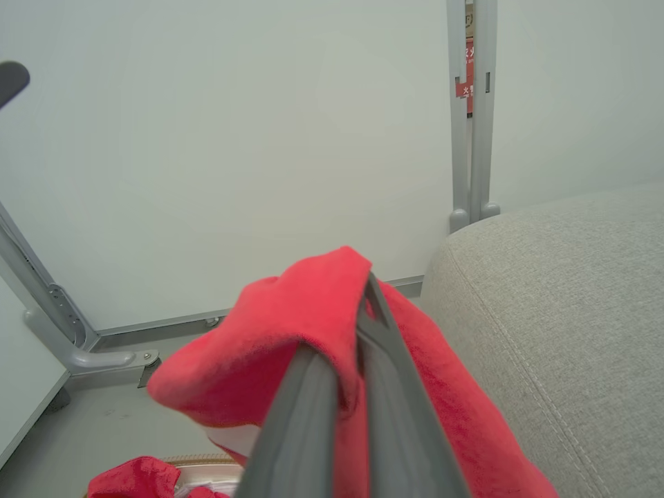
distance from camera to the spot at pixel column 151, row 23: 55.9 centimeters
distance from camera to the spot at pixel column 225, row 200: 72.2 centimeters
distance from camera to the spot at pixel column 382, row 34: 57.9 centimeters
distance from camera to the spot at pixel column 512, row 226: 42.2 centimeters
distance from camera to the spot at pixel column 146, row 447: 66.0 centimeters
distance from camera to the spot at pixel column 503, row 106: 63.8 centimeters
